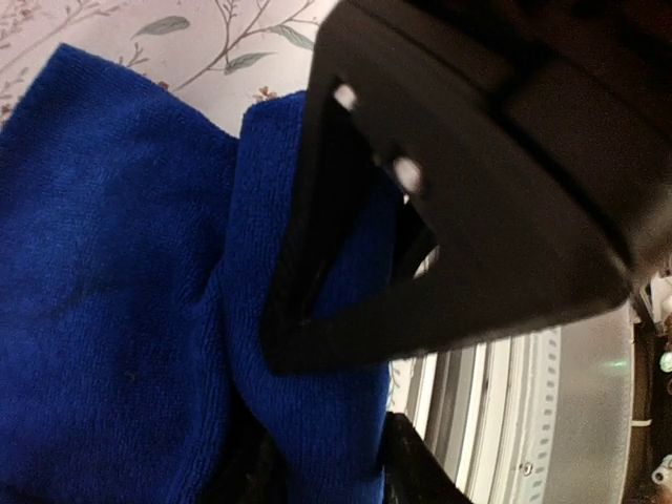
how far is it the blue towel at (114,263) to pixel (110,358)
(A) 0.010 m (B) 0.028 m (C) 0.017 m
Answer: (B) 0.028 m
Of pixel (575,381) and the blue towel at (114,263), is the latter farther from the camera?
(A) Yes (B) No
Answer: (B) No
How far away does pixel (26,224) sit from the point where this was shot?
(A) 0.078 m (B) 0.047 m
Answer: (A) 0.078 m
What is the depth value of pixel (110,358)?
(A) 0.183 m (B) 0.038 m (C) 0.083 m (D) 0.400 m
Answer: (C) 0.083 m
